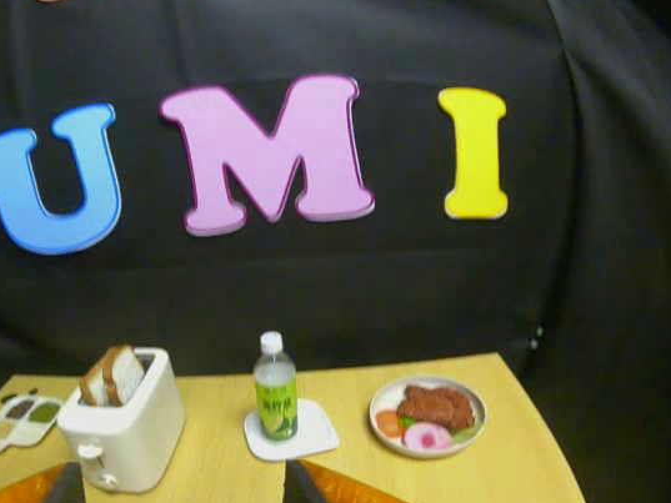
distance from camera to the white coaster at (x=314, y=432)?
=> 0.59 metres
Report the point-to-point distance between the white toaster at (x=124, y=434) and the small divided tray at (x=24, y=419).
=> 0.38 metres
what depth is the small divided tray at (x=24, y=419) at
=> 0.55 metres
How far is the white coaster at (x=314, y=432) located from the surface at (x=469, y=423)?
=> 0.25 metres
